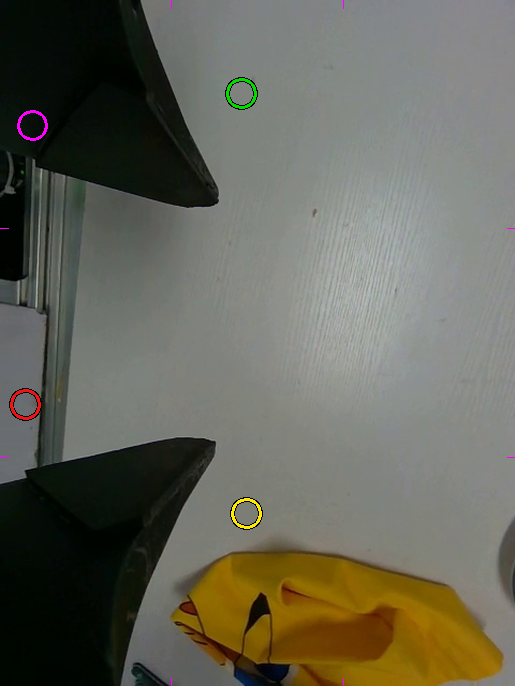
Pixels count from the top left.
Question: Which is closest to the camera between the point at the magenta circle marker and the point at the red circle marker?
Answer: The point at the magenta circle marker.

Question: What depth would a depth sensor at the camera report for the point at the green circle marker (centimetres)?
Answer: 35.1 centimetres.

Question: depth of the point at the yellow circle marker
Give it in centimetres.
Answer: 44.2 centimetres.

